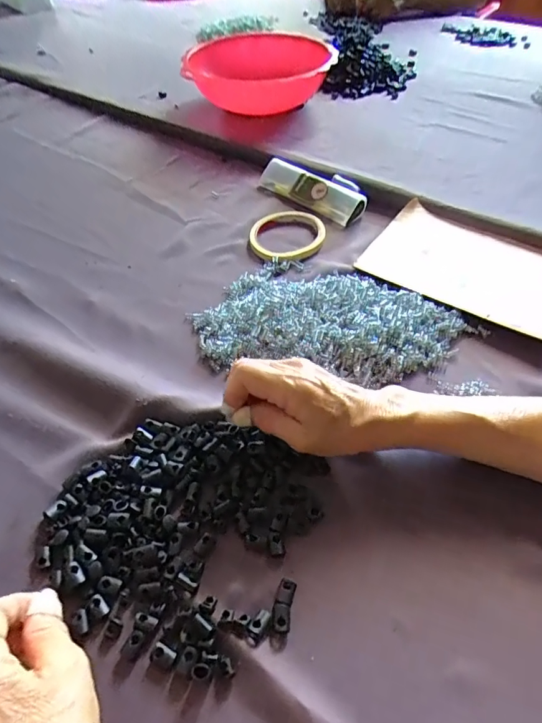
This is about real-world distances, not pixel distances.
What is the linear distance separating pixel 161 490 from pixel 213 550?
5.8cm

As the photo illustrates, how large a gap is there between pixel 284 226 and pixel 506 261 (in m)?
0.263

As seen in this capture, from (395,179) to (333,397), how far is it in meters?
0.421

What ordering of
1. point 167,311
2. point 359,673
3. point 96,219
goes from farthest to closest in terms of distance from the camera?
point 96,219
point 167,311
point 359,673

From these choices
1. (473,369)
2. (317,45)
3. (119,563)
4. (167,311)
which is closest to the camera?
(119,563)

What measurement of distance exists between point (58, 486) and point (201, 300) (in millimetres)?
229

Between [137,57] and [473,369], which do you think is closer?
[473,369]

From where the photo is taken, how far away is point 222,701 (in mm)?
247

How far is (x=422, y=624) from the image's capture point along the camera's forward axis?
0.272 m

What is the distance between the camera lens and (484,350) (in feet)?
1.375

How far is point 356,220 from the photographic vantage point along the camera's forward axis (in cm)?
56.7

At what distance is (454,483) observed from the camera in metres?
0.334

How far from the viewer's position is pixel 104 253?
0.532 meters

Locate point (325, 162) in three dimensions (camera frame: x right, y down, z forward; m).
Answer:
(0.078, -0.284, 0.633)

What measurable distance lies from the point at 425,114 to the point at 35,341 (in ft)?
2.292

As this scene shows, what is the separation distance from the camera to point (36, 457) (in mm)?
355

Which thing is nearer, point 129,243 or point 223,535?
point 223,535

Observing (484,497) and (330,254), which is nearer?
(484,497)

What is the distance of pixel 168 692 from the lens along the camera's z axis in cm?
25.0

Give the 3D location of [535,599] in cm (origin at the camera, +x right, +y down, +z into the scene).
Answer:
(16.7, 15.0, 28.0)

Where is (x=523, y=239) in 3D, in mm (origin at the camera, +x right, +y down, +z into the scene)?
(288, -139, 504)

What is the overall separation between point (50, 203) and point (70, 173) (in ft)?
0.299

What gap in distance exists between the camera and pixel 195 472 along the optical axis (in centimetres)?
33.1
